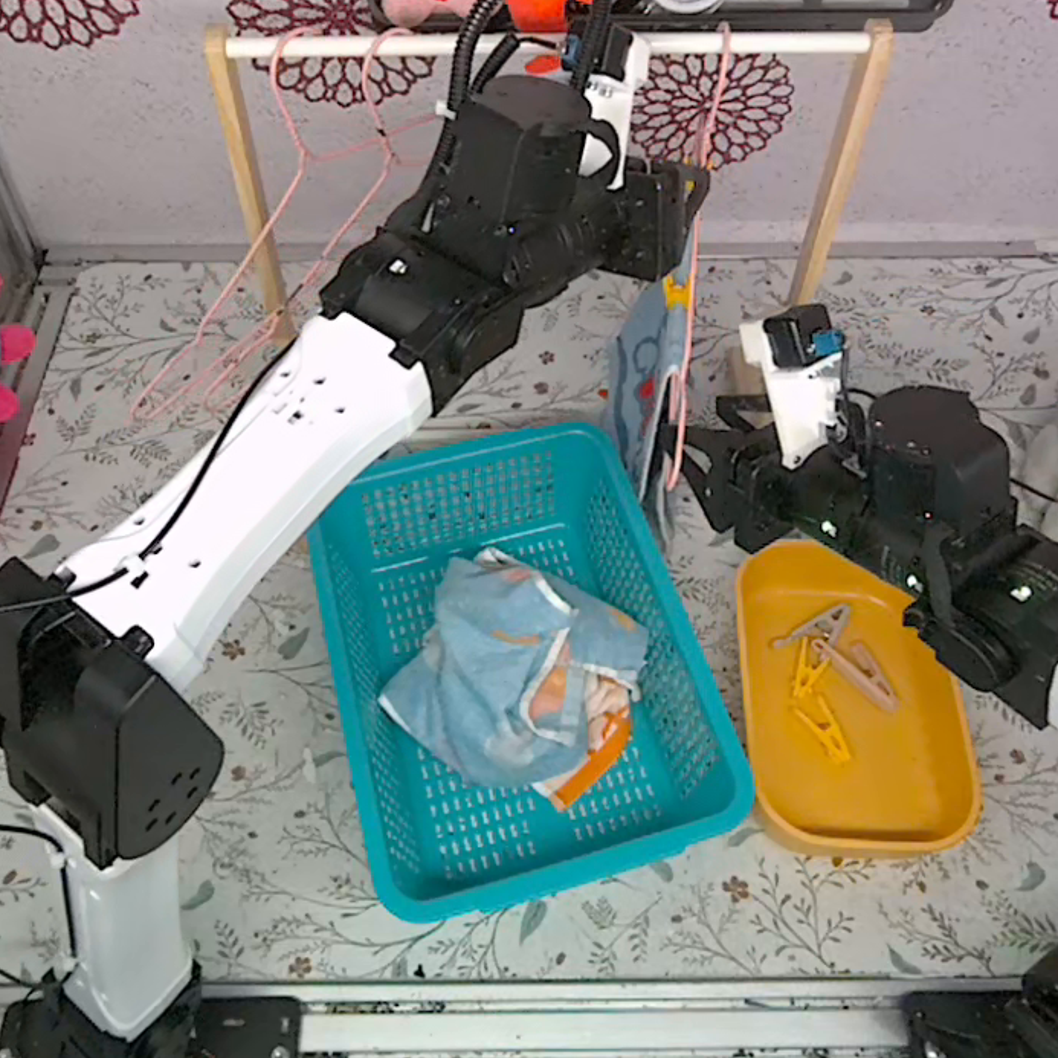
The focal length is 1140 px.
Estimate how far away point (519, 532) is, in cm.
100.9
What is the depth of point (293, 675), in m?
0.932
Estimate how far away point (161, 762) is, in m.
0.482
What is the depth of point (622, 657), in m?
0.853
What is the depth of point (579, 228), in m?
0.638
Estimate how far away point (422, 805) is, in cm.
86.6
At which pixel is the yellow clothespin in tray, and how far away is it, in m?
(819, 719), 0.893 m
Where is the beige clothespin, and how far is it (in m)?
(855, 661), 0.920 m
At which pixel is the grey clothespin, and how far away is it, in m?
(826, 623), 0.948 m
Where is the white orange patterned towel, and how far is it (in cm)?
(609, 703), 89.1 cm
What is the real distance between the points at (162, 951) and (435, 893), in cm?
18.2
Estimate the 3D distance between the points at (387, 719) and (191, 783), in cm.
37.2
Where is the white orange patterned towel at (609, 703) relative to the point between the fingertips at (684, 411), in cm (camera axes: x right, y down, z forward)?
-4.0, 23.4, 12.7
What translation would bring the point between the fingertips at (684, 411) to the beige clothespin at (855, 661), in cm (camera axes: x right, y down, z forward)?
16.2, 21.0, 15.6
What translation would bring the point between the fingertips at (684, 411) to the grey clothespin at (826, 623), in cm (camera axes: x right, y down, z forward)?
14.6, 18.5, 18.4
